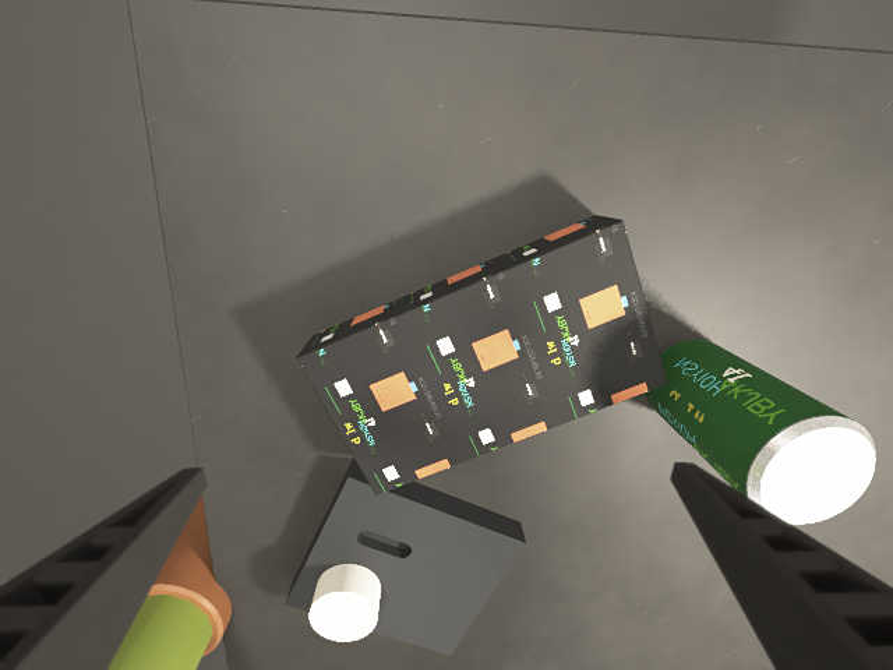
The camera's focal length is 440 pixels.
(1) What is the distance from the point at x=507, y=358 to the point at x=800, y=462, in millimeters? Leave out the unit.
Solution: 158
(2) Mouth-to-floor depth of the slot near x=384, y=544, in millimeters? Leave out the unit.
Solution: 10
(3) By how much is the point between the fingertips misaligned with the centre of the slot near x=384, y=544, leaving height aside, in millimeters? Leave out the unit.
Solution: 215
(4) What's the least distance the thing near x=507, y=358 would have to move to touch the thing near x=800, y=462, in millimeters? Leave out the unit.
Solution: 9
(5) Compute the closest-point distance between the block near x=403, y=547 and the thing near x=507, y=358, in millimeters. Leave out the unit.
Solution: 9
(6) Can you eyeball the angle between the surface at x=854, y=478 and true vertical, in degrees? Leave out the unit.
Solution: 90
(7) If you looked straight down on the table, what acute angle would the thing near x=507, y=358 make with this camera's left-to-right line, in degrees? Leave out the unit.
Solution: 23
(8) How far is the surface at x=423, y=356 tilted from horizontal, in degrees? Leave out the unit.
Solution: 0
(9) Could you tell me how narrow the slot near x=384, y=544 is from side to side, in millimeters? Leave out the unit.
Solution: 15
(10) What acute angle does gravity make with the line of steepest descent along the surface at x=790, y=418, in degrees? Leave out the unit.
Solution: 2
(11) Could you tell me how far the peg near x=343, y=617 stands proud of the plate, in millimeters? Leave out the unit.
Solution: 25
